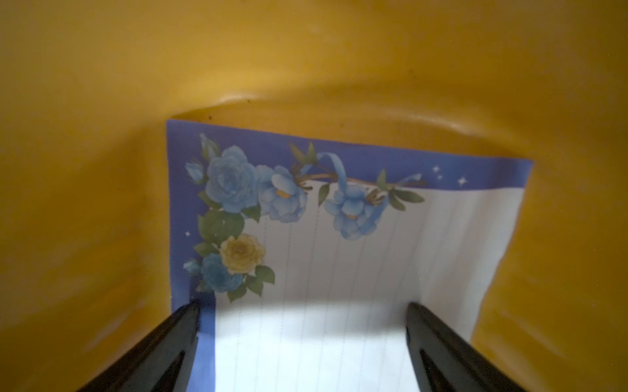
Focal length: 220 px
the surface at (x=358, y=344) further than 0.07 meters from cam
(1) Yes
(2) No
1
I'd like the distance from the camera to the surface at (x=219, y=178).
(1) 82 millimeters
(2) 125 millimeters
1
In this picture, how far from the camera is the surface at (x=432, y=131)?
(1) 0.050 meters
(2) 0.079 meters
2
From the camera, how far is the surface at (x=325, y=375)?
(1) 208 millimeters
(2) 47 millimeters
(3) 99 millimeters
3
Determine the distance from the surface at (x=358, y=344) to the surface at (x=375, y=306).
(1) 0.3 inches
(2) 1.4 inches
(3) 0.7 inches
3
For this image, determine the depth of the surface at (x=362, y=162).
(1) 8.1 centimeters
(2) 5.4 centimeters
1
